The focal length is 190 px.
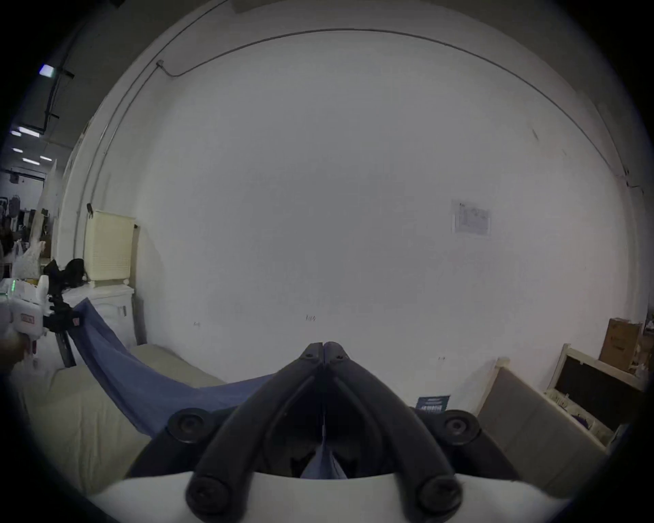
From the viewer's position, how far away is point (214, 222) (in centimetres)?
86.9

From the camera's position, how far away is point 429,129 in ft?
2.407

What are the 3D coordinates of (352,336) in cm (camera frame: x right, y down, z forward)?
(10.7, 31.3, 76.7)

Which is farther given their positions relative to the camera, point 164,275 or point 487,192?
point 164,275

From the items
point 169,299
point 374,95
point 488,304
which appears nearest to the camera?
point 488,304

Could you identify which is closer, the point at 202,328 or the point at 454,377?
the point at 454,377

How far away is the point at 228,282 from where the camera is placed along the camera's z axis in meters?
0.850

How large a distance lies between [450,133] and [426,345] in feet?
3.425

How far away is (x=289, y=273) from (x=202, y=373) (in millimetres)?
805

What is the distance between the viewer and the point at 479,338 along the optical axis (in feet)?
2.229

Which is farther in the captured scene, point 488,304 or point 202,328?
point 202,328

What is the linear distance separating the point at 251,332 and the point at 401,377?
28.35 inches

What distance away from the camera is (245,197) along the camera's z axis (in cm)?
84.5

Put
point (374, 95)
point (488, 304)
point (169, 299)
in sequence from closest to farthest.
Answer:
1. point (488, 304)
2. point (374, 95)
3. point (169, 299)

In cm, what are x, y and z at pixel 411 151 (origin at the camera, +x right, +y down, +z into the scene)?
(38.9, -51.3, 74.7)

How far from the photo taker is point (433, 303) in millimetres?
724

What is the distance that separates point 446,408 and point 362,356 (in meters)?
0.578

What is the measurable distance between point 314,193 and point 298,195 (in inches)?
2.82

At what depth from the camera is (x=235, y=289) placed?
844 millimetres

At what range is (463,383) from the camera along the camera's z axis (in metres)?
0.676

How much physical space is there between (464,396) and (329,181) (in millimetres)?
1257

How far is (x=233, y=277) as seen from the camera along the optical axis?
84.6 cm

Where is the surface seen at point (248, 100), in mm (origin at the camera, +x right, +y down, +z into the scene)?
(-493, -1010, 865)
